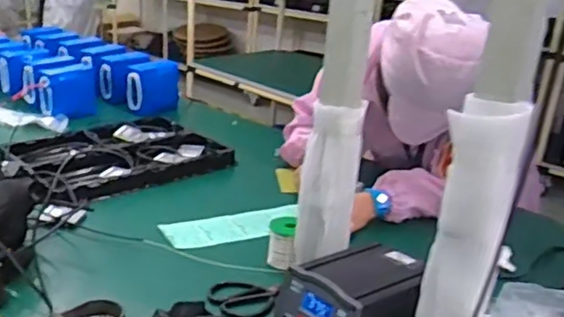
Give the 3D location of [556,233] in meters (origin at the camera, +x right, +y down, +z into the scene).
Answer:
(0.475, 0.135, 1.179)

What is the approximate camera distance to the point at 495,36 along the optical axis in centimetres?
65.9

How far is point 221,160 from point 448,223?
2.489 ft

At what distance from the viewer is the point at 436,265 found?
0.727 m

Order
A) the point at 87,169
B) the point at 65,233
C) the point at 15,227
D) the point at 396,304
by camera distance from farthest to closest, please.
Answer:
the point at 87,169 > the point at 65,233 > the point at 15,227 > the point at 396,304

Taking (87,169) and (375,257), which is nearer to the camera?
(375,257)

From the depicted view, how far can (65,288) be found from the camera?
991 millimetres

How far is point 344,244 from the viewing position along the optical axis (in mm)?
867

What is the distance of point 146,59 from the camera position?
1.771 meters

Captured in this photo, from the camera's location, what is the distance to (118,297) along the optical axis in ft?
3.256

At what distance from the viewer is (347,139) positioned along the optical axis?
82.2 centimetres

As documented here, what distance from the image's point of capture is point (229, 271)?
1.018 meters

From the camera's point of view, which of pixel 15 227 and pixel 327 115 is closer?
pixel 327 115

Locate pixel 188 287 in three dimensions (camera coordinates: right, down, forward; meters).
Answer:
(-0.154, 0.212, 1.005)

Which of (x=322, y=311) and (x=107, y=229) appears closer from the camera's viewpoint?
(x=322, y=311)

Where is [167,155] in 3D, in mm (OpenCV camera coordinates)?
(-265, -8, 1410)

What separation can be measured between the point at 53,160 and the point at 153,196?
0.859 feet

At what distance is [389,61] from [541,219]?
429 mm

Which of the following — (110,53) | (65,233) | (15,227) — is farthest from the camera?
(110,53)

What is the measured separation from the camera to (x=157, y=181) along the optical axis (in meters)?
1.313

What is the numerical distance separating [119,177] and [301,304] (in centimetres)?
61.6

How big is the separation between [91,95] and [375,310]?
4.006 ft

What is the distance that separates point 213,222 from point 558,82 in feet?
6.094
